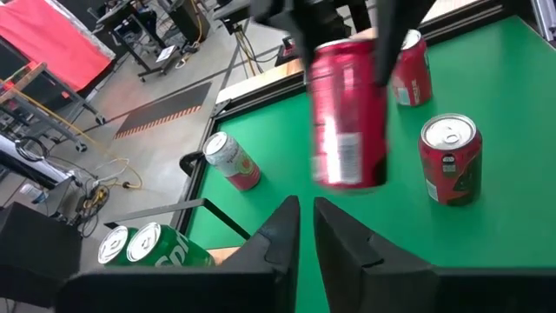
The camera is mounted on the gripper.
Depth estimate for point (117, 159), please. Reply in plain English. Looks like 3.05 m.
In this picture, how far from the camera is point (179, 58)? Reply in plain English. Around 4.19 m.
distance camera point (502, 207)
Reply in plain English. Somewhere near 0.35 m.
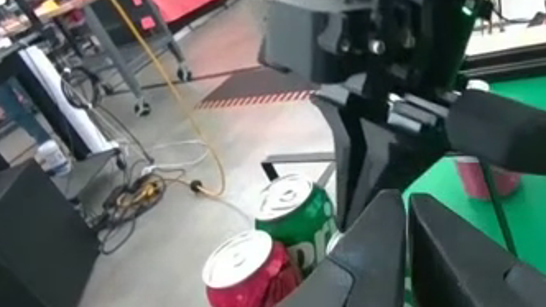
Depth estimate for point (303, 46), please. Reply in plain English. Looks like 0.22 m.
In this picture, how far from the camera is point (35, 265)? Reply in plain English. Around 2.38 m.
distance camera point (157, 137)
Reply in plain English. Somewhere near 3.78 m.
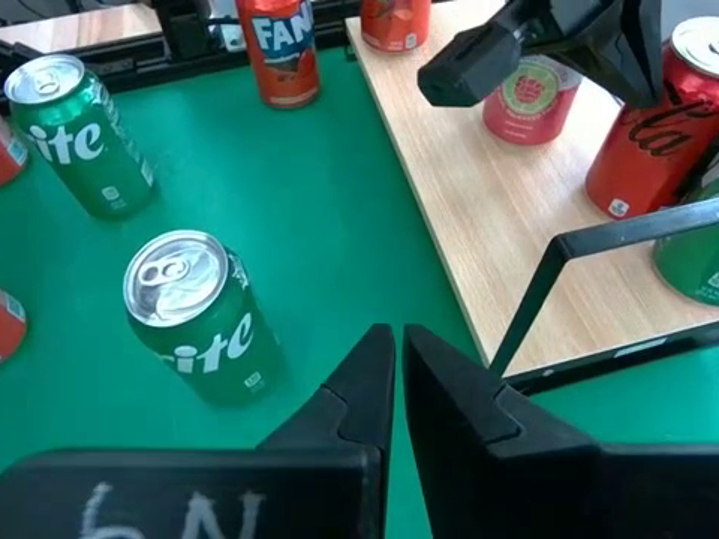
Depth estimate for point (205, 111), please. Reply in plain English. Looks like 0.50 m.
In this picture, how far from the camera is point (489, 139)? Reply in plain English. Around 0.39 m.
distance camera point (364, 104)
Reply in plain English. Somewhere near 0.49 m.
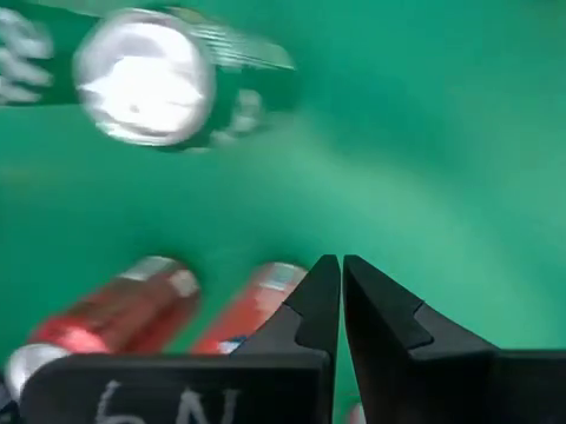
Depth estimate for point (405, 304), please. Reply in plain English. Looks like 0.07 m.
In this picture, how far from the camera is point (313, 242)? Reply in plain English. Around 0.29 m.
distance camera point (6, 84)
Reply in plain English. Somewhere near 0.21 m.
